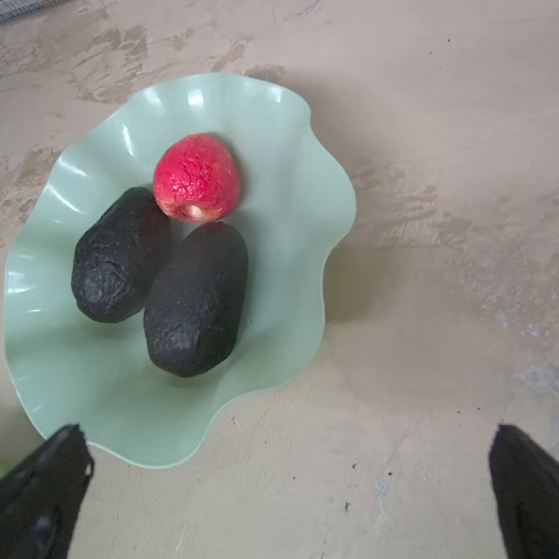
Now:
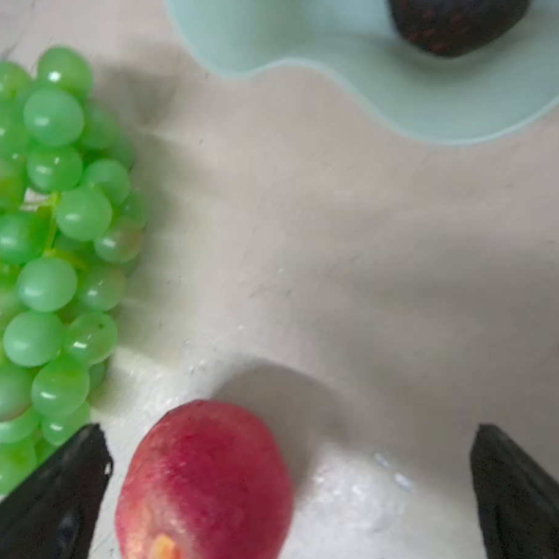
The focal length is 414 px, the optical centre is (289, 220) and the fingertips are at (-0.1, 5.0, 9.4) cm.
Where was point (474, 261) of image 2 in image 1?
[253, 504]
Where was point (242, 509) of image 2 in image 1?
out of view
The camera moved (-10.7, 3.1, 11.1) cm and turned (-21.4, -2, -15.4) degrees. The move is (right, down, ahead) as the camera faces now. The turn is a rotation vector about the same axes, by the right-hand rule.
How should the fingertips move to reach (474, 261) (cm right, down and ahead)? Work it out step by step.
Same point in image 1: (253, 504)
Lens distortion: small
Corrected for the turn = (253, 504) rotated by (21.4, 2, 15.4) degrees = (228, 303)
Disparity in x = 228 − 474 = -246 px
Pixels from centre = 228 − 289 = -61 px
Depth = (focal length × move right − pixels from centre × move ahead) ÷ disparity = (414 × (-10.7) − (-61) × 11.1) ÷ (-246) = (-4429.8 − (-677.1)) ÷ (-246) = -3752.7 ÷ (-246) = 15.3 cm
Right of the camera = (x − centre x) × depth ÷ focal length = (474 − 289) × 15.3 ÷ 414 = 6.8 cm
Down from the camera = (y − centre y) × depth ÷ focal length = (261 − 220) × 15.3 ÷ 414 = 1.5 cm
Offset = (right, down, depth) − fingertips = (6.8, 1.5, 15.3) − (-0.1, 5.0, 9.4) = (6.9, -3.5, 5.9) cm
Between the fingers? no
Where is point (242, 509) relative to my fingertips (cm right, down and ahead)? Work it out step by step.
Same point in image 1: out of view, so can't triangulate
Depth by eye ≈ 12.1 cm
Right of the camera ≈ -1.4 cm
Down from the camera ≈ 7.9 cm
Offset = (right, down, depth) − fingertips = (-1.4, 7.9, 12.1) − (-0.1, 5.0, 9.4) = (-1.3, 2.9, 2.7) cm
Between the fingers? no
